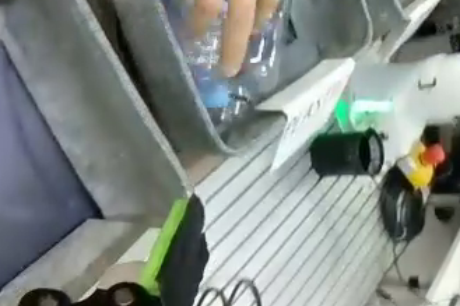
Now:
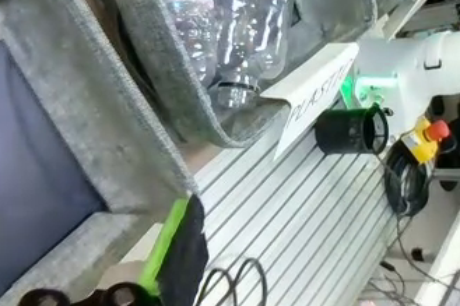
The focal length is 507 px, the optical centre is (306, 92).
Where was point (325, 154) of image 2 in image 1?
[320, 176]
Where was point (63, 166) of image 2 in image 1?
[58, 172]
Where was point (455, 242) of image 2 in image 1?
[452, 268]
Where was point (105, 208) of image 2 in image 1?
[99, 215]
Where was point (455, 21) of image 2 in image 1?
[449, 51]
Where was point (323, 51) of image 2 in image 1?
[319, 66]
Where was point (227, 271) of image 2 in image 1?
[221, 292]
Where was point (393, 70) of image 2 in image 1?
[388, 93]
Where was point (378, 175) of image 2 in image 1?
[373, 200]
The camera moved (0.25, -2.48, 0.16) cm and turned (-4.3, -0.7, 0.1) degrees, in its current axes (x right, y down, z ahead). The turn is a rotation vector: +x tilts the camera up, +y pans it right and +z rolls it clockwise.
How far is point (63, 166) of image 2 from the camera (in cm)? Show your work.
Same point in image 1: (58, 172)
Lens distortion: too large to triangulate
Depth by eye ≈ 38.5 cm
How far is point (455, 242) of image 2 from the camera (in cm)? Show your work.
Same point in image 1: (452, 268)
Lens distortion: too large to triangulate
Depth by eye ≈ 103.9 cm
